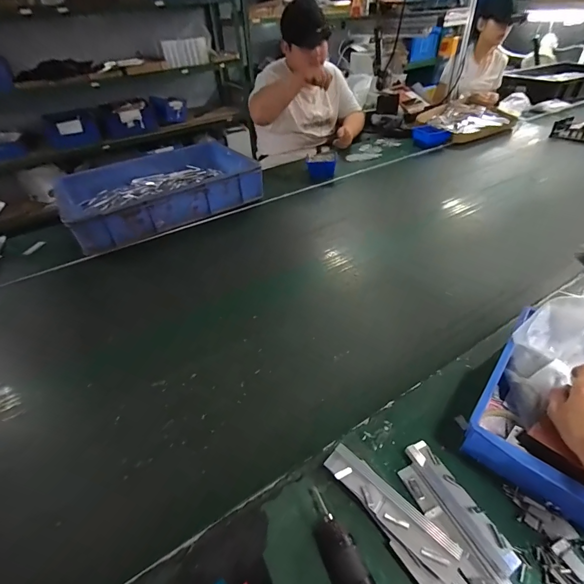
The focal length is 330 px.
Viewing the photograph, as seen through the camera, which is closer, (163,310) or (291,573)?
(291,573)

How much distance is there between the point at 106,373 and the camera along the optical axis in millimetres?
715

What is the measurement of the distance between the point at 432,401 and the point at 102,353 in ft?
2.201

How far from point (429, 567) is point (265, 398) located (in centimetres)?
31.4

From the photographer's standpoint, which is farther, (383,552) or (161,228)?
(161,228)

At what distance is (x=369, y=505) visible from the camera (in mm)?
414

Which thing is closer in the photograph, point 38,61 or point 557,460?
point 557,460

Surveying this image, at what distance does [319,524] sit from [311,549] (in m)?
0.027

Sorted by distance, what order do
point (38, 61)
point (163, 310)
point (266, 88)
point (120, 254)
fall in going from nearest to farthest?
point (163, 310) < point (120, 254) < point (266, 88) < point (38, 61)

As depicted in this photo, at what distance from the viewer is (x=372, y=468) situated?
18.19 inches

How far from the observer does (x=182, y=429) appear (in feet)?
1.733

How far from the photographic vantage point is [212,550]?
1.305ft

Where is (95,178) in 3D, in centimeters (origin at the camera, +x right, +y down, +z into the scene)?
(-70.5, -40.9, 117.3)

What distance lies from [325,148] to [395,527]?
1.566 m

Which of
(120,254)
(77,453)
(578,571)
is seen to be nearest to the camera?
(578,571)

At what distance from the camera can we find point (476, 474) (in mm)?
459

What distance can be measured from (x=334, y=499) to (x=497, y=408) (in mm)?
284

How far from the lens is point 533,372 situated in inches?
19.80

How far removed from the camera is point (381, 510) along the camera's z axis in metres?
0.409

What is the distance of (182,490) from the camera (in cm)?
46.7

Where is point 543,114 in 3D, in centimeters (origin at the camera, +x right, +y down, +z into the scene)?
(135.5, -95.6, 175.9)

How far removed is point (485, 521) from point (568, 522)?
0.353ft

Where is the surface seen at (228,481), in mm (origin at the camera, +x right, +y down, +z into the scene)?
(-93, 280, 482)
